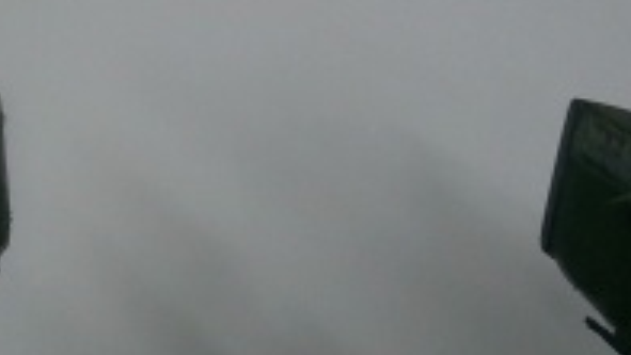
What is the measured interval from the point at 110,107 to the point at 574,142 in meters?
0.135

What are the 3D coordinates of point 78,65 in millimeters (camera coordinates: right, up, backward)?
(-71, 34, -201)

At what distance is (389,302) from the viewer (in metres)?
0.163

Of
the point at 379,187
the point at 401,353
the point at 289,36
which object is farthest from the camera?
the point at 289,36

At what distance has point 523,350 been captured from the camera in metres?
0.158

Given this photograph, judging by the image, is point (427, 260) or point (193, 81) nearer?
point (427, 260)

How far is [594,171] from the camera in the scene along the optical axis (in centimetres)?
9.1

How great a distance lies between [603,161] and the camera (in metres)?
0.089

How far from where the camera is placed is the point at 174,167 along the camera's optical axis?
0.182 meters

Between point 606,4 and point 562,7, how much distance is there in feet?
0.041

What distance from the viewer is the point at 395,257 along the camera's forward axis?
0.169 m

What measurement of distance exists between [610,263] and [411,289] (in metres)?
0.077

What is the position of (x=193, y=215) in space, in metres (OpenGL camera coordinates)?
(-0.031, -0.010, -0.174)

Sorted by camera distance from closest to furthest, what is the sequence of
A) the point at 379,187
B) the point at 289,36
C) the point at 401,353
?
1. the point at 401,353
2. the point at 379,187
3. the point at 289,36

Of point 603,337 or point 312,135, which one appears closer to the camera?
point 603,337

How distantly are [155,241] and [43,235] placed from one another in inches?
1.16

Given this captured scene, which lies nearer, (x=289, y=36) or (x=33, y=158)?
(x=33, y=158)

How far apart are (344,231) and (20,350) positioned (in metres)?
0.080

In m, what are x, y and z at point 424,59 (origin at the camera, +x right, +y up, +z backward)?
(0.030, 0.034, -0.200)

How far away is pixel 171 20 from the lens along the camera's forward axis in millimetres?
209

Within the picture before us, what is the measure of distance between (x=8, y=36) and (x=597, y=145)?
180mm

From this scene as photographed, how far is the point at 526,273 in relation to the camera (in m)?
0.167

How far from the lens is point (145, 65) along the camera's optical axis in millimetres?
200
